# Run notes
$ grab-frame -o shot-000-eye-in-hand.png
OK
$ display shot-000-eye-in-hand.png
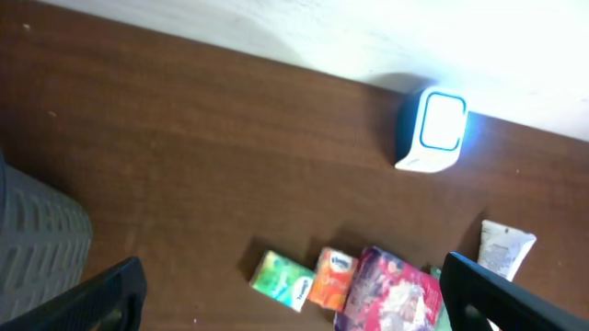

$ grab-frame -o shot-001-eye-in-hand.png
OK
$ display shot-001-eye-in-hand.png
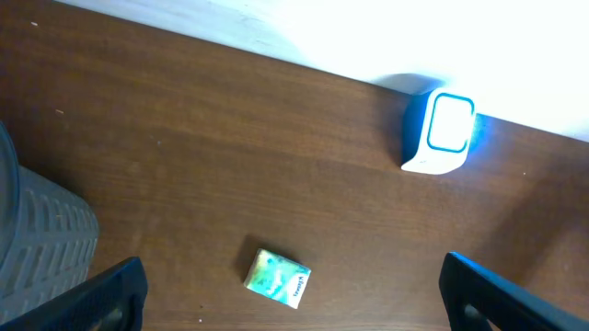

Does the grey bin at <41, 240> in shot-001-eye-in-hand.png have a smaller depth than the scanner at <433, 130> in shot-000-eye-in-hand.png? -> yes
